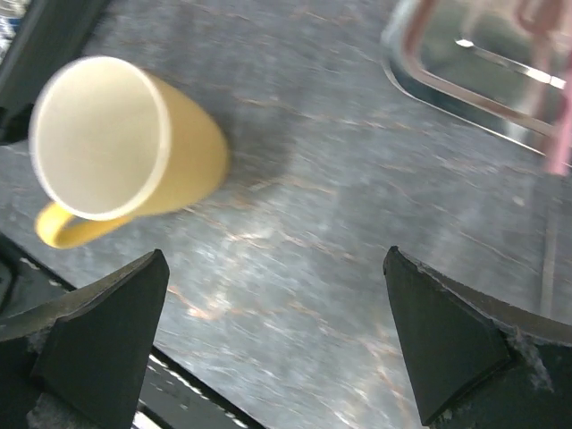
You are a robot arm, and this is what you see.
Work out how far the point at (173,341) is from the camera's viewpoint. 11.7 inches
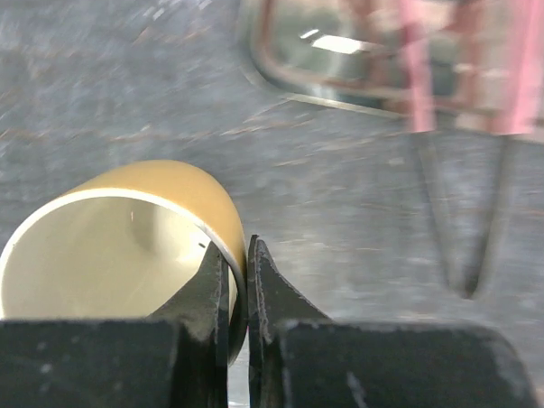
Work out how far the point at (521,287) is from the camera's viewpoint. 11.2 inches
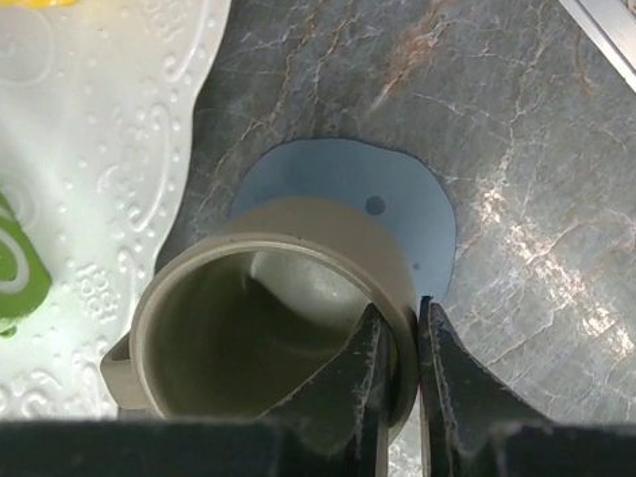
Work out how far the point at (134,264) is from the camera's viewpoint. 8.4 inches
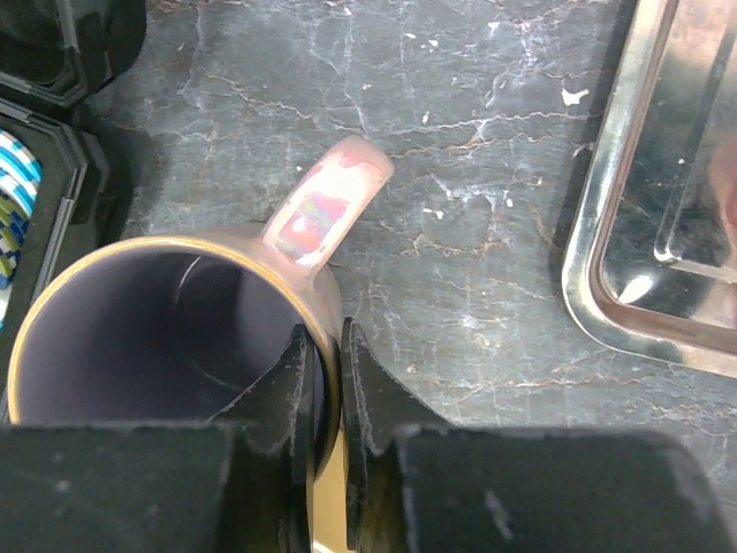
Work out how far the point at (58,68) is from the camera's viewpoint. 6.9 inches
